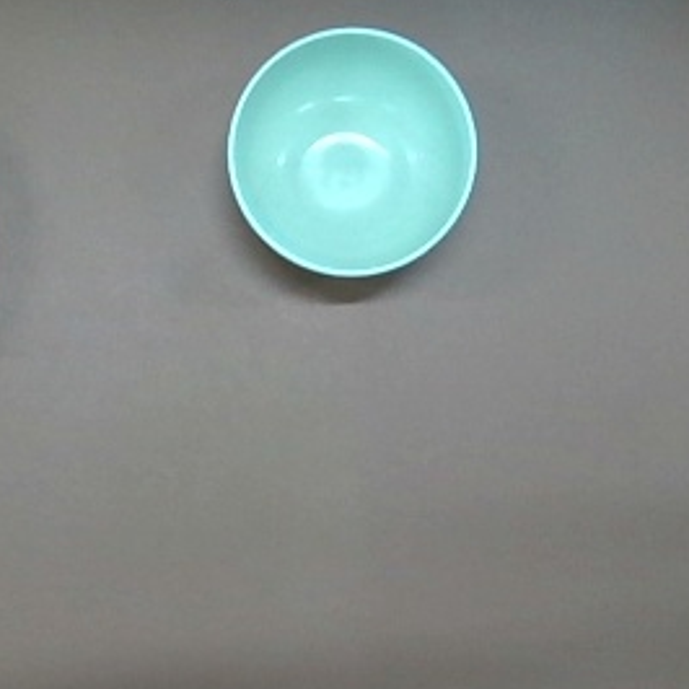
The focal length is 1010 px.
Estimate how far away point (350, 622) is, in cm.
60.6
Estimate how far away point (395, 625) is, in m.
0.606
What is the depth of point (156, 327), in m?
0.600
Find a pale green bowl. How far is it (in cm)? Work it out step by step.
Location: (350, 146)
Opposite edges: (229, 152), (475, 152)
Span in pixels = 475 - 229 = 246 px
True span ≈ 13.5 cm
Depth = focal length × true span / span in pixels = 1010 × 13.5 / 246 = 55.4 cm
